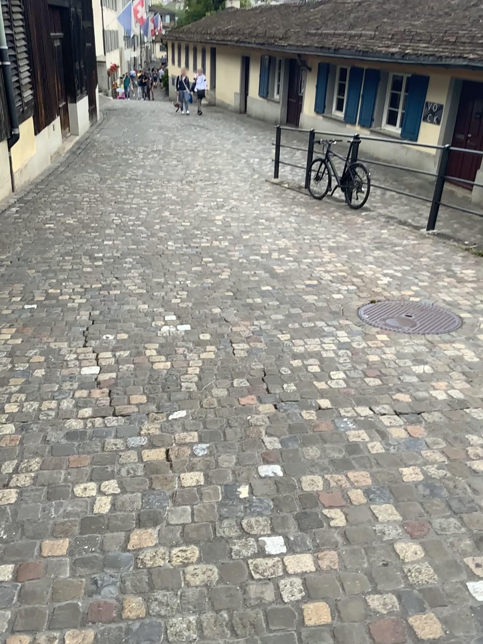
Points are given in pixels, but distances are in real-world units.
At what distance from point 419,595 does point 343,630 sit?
28cm

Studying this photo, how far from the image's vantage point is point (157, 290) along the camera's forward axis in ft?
14.6

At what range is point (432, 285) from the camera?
487 cm

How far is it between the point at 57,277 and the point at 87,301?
591mm

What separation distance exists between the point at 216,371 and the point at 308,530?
134 cm

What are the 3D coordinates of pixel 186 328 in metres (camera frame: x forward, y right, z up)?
(3.84, -0.36, -0.04)

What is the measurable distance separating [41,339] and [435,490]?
99.7 inches

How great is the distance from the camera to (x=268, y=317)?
4.04 meters

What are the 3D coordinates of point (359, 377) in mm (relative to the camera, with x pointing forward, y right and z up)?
(3183, 658, -307)

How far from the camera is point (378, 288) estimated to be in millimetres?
4685

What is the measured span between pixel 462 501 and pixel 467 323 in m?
2.13

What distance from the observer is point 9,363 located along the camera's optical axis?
330cm

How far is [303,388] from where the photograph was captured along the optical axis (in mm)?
3057

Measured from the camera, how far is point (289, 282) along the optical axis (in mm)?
4690

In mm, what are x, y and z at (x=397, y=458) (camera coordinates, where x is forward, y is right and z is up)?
(2435, 664, -579)

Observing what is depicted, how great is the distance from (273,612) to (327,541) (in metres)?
0.35

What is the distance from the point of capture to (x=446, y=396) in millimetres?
2961

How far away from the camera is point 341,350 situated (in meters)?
3.54
